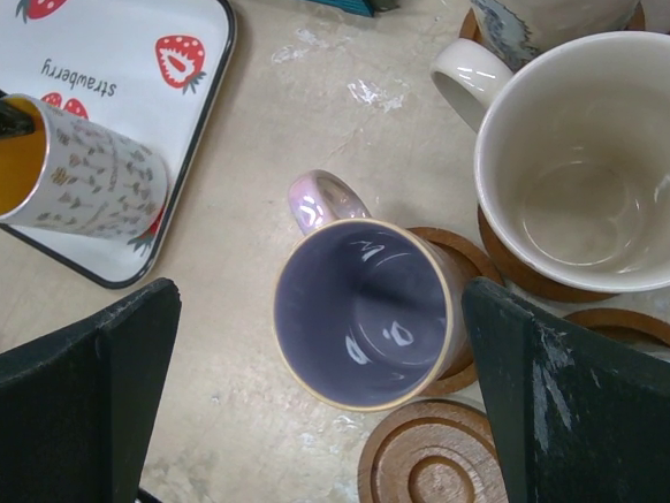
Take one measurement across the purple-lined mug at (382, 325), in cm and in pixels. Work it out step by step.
Physical size ~ 8.6 cm
Endpoints: (287, 260), (447, 370)
Size in pixels = sqrt((447 - 287)**2 + (370 - 260)**2) = 194 px
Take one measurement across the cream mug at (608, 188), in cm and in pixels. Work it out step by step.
Physical size ~ 9.1 cm
Endpoints: (601, 35), (614, 292)
Size in pixels = sqrt((614 - 601)**2 + (292 - 35)**2) = 257 px
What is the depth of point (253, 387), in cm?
37.9
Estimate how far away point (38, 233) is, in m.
0.476
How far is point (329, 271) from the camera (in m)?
0.277
